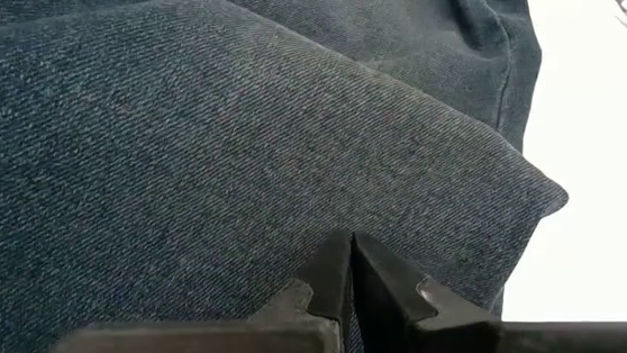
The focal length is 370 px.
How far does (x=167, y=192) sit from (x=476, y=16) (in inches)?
7.61

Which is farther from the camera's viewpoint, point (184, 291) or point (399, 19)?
point (399, 19)

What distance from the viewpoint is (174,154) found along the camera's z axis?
0.091m

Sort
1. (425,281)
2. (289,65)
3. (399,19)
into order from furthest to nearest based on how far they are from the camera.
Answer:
(399,19)
(289,65)
(425,281)

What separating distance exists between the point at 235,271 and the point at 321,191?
31 mm

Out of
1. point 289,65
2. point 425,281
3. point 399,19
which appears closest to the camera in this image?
point 425,281

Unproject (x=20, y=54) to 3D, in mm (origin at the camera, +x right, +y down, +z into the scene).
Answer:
(-68, -28, 85)

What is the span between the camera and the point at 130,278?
8.5 centimetres

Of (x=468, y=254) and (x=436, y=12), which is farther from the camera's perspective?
(x=436, y=12)

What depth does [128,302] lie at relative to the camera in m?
0.084

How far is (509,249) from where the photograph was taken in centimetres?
10.7

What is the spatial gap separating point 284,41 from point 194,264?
0.066 metres

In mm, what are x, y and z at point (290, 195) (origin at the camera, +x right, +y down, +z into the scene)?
(-6, 5, 97)

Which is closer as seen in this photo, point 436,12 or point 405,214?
point 405,214

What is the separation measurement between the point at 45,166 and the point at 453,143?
0.354 ft

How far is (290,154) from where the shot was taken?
99mm

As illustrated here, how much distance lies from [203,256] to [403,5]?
163 millimetres

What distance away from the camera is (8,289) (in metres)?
0.078

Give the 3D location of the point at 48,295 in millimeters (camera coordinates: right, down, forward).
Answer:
(-60, 27, 80)

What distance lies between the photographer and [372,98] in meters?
0.107

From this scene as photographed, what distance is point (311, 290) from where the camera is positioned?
6.8cm

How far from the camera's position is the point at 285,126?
0.326 ft

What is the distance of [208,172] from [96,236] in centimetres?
3.0
